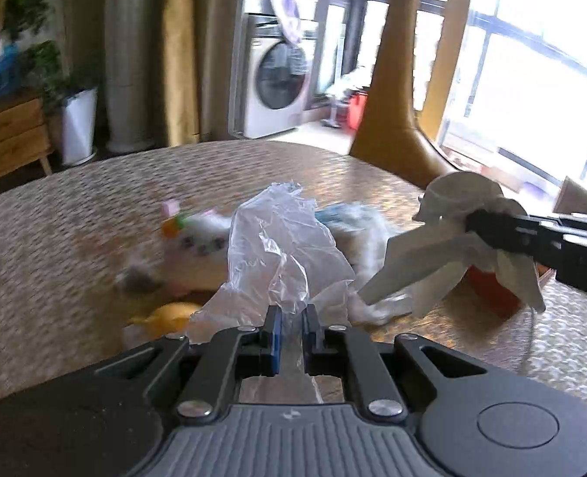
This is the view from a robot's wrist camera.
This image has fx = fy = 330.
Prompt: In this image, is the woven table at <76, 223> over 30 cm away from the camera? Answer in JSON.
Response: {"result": true}

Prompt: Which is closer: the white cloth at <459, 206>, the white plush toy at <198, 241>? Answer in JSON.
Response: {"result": "white cloth"}

